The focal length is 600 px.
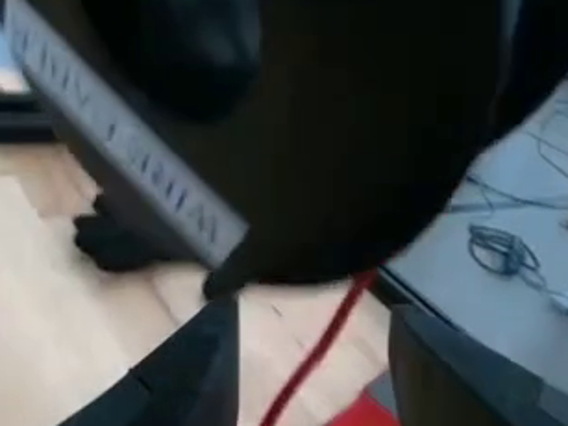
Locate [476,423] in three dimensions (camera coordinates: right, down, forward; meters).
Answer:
(0.023, 0.025, 0.072)

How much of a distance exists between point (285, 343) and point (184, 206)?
35.2 centimetres

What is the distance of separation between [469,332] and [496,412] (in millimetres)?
2035

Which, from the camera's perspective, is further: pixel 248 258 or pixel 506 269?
pixel 506 269

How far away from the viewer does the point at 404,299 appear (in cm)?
48.1

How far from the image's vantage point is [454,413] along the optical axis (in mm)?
78

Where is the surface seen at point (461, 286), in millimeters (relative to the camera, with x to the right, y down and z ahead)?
(659, 273, 2248)

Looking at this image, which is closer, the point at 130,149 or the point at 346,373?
the point at 130,149

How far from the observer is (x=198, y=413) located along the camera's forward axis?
0.213ft

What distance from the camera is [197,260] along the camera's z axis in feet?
0.250

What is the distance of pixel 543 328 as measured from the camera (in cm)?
216.4

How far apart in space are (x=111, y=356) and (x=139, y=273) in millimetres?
88

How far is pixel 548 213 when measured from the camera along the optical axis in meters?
3.286

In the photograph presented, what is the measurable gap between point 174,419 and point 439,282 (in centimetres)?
225.1

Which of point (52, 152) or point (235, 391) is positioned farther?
point (52, 152)

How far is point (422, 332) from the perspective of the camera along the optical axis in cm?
9.1

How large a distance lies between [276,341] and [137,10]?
1.187 ft

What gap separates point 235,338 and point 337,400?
30.7 centimetres

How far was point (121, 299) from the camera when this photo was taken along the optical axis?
0.396 m

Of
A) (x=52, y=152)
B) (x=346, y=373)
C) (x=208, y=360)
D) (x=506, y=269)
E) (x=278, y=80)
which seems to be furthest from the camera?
(x=506, y=269)

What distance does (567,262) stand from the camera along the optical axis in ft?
9.031

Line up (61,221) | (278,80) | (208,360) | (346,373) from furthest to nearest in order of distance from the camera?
(61,221), (346,373), (208,360), (278,80)

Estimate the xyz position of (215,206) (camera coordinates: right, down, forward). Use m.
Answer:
(-0.008, -0.001, 0.069)
